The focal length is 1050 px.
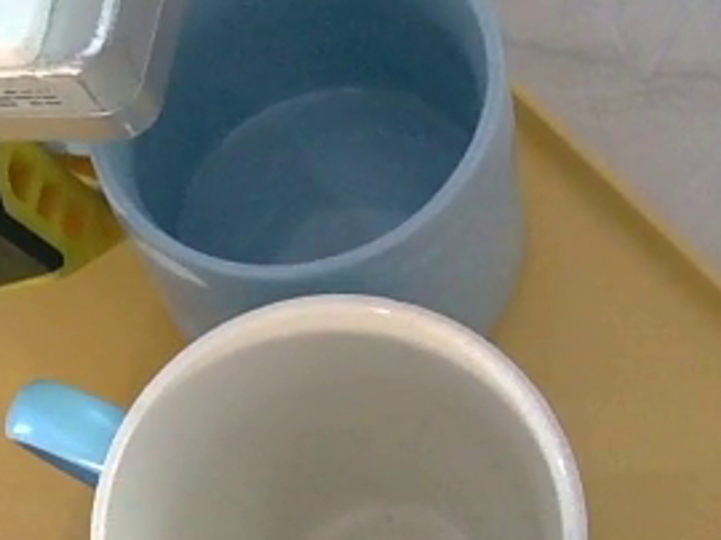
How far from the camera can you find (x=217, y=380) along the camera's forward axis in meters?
0.199

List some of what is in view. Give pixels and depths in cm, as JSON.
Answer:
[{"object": "blue cup", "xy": [319, 145], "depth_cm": 29.9}]

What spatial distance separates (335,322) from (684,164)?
15.5 centimetres

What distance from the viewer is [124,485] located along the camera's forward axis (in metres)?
0.182

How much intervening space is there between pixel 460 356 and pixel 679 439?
112 millimetres

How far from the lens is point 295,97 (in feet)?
0.979

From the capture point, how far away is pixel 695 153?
31.0cm

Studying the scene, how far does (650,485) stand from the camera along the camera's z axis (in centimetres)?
26.9

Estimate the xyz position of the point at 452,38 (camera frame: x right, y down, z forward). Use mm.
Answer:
(20, -52, 252)

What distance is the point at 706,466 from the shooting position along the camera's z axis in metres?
0.269

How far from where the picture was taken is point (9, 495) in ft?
0.942

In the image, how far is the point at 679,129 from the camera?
12.35 inches

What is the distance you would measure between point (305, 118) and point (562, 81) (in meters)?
0.079

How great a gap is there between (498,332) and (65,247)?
4.63 inches

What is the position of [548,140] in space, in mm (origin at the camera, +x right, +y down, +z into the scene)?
(52, -35, 307)

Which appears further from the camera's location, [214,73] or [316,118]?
[316,118]

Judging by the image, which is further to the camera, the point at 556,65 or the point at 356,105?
the point at 556,65

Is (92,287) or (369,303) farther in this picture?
(92,287)
